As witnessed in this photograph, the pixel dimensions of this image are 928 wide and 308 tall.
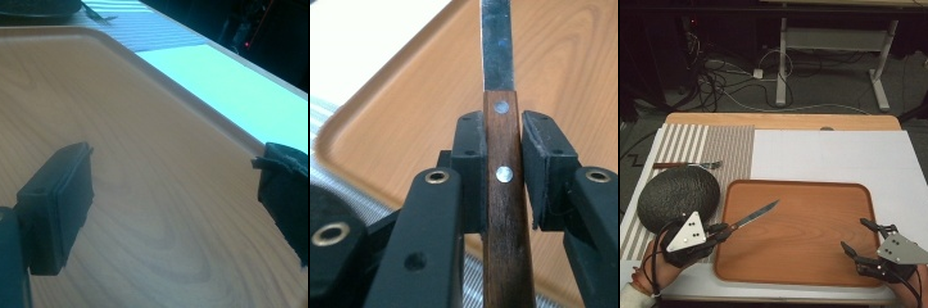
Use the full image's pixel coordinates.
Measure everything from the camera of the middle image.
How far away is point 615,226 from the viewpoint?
57mm

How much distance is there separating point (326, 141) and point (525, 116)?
18.4cm

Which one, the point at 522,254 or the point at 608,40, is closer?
the point at 522,254

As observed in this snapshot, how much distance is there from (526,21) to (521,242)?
24.7 centimetres

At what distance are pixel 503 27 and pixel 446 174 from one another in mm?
81

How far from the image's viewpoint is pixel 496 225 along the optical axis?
8.9 centimetres

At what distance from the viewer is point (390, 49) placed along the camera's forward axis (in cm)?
31.0

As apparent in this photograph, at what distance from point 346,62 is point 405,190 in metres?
0.20

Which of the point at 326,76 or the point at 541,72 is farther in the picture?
the point at 326,76

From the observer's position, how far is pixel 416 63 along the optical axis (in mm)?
272

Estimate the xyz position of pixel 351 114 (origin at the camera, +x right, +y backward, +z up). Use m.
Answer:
(-0.095, -0.247, 0.033)

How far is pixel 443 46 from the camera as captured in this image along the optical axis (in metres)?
0.28

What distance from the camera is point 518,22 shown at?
10.69 inches

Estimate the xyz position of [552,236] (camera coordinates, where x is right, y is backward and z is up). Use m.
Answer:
(0.049, -0.150, -0.046)

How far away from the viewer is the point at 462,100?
227mm

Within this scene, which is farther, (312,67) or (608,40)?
(312,67)

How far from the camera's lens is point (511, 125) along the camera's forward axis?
105 mm
